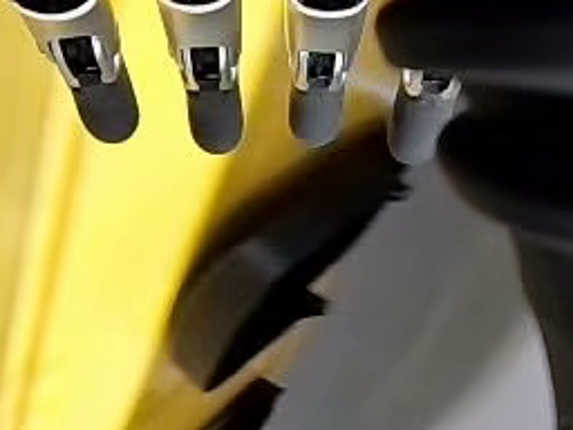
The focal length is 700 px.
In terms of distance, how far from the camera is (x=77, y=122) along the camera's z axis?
22.2 centimetres

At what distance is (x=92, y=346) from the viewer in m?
0.319

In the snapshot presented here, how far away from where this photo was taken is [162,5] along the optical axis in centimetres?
14.4

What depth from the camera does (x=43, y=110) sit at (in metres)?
0.215

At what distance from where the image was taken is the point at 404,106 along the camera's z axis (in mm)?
163

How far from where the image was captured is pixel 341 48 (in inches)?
6.28

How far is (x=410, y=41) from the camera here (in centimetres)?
6.7
